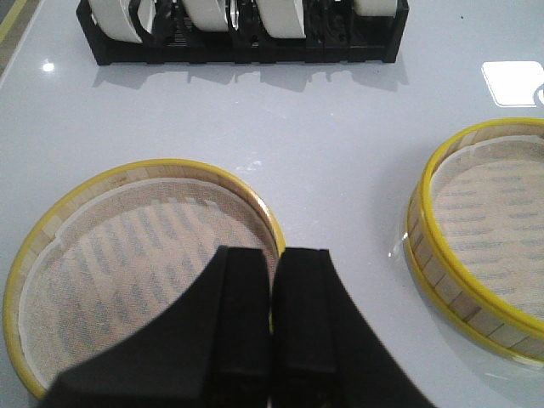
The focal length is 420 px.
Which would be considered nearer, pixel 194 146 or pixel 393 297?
pixel 393 297

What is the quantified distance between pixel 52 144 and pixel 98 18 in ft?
0.54

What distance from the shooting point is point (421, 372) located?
1.112ft

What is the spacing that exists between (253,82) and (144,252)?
26.6 centimetres

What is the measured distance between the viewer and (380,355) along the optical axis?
0.247 ft

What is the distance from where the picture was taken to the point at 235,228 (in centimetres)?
39.3

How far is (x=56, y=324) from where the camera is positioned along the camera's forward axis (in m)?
0.35

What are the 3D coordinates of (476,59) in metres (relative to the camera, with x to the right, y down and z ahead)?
(0.270, -0.166, 0.556)

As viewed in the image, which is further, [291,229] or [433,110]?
[433,110]

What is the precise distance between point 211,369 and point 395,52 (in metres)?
0.54

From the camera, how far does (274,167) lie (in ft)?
1.51

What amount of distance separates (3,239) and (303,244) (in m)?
0.30

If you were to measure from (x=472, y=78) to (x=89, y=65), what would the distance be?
0.50 m

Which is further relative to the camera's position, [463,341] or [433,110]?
[433,110]

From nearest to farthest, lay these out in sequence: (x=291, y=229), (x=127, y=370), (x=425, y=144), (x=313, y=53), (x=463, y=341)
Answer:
(x=127, y=370) < (x=463, y=341) < (x=291, y=229) < (x=425, y=144) < (x=313, y=53)

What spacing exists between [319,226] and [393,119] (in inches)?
6.87

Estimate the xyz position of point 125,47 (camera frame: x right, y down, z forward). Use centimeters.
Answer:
(-19.1, -17.9, 54.3)

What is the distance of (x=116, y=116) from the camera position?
50.9 cm

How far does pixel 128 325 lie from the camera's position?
34.7 cm

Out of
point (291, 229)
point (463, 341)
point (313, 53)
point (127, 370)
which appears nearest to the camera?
point (127, 370)

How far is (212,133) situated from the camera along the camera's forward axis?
49.1 cm

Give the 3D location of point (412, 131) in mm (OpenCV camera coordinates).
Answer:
(163, -63, 487)

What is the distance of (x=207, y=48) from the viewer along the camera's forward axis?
0.54m
